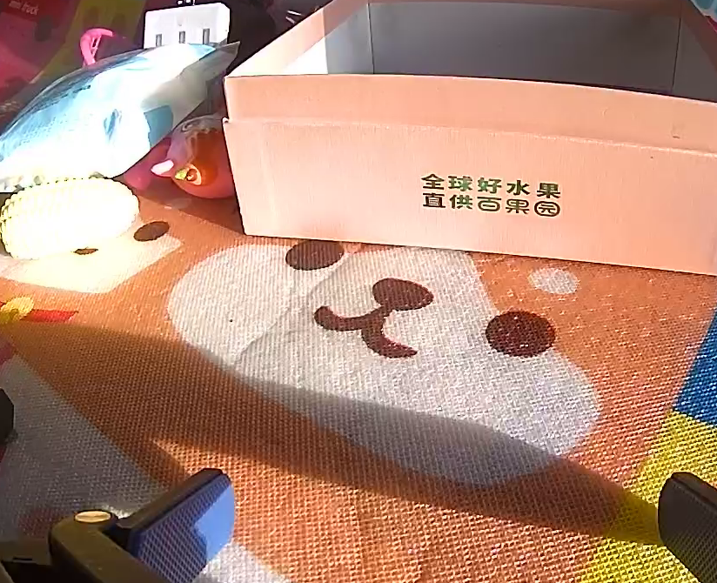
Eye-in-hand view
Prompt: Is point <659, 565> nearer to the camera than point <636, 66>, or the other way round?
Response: Point <659, 565>

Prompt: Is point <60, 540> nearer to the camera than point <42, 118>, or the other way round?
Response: Point <60, 540>

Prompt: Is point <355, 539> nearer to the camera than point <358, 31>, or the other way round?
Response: Point <355, 539>

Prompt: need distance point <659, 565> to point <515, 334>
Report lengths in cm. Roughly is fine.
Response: ~9 cm

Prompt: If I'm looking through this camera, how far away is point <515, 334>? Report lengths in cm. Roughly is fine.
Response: ~20 cm

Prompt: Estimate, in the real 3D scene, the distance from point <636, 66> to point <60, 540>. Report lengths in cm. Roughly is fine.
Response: ~38 cm

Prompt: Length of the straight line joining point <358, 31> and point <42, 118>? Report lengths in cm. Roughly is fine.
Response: ~20 cm

